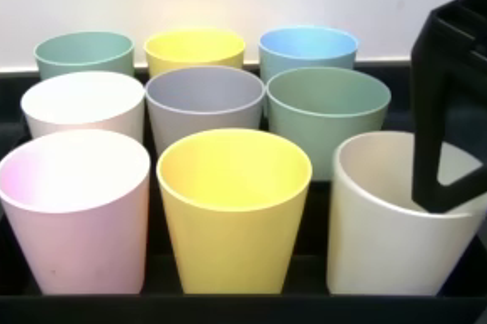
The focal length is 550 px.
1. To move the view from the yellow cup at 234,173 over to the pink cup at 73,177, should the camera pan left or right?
Left.
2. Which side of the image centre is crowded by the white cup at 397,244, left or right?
Right.
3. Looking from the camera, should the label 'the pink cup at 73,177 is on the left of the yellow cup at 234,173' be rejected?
No.
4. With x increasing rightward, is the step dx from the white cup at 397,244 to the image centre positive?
No.
